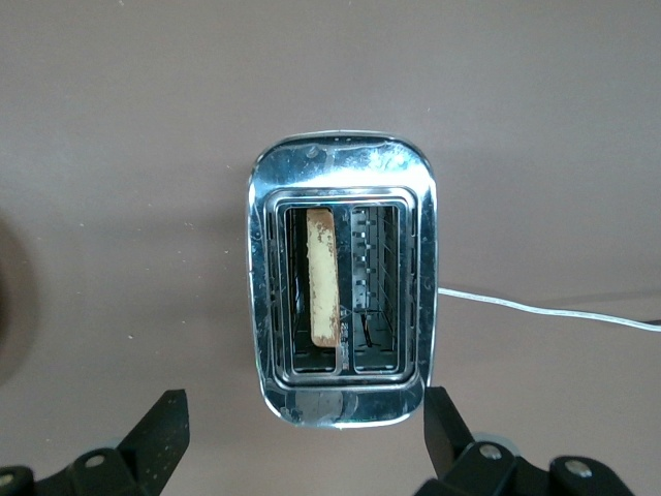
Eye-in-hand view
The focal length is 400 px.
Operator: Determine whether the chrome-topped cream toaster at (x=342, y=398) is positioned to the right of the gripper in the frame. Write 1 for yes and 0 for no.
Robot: 1
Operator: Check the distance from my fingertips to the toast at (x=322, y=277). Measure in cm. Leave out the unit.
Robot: 14.7
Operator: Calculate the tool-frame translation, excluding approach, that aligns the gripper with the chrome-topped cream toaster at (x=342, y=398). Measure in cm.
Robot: right 2.0 / down 8.6
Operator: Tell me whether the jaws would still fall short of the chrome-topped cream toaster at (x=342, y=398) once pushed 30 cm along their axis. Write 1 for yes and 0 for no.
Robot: 0
